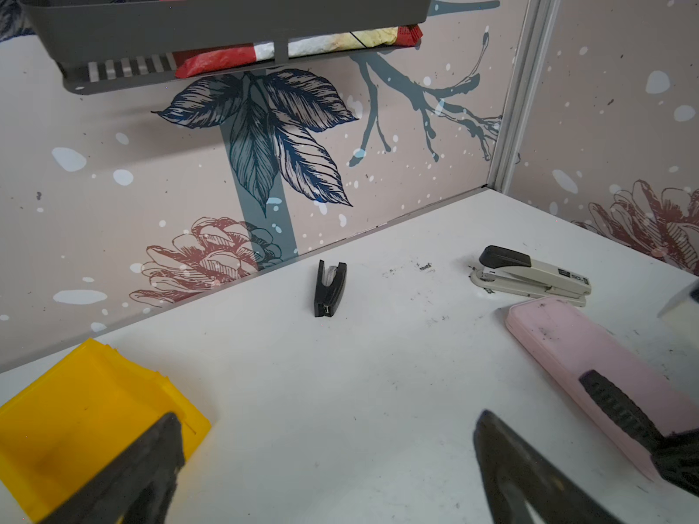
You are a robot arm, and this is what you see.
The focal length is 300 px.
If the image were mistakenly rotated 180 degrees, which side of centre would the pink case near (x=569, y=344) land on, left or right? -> left
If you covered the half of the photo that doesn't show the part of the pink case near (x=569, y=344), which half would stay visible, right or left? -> right
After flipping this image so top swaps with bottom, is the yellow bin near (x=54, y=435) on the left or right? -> left
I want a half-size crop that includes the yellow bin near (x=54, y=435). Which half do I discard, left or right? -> right
